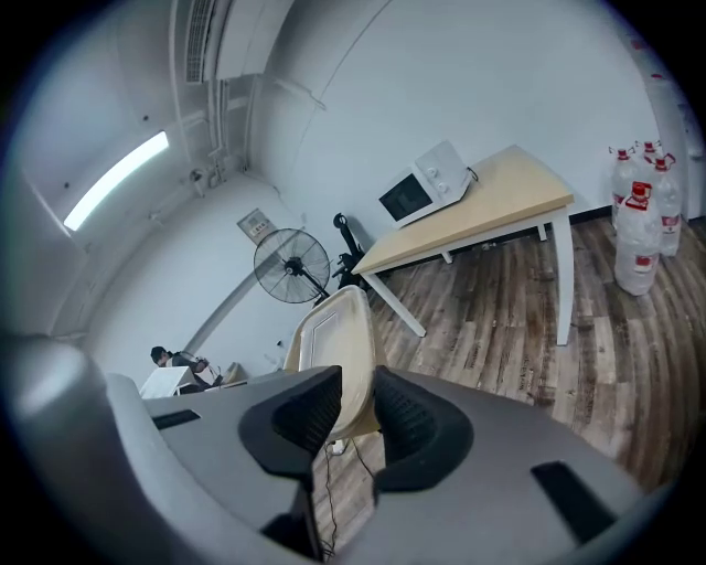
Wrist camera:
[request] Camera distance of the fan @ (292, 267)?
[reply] Roughly 175.4 centimetres
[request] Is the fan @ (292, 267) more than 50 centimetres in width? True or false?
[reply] True
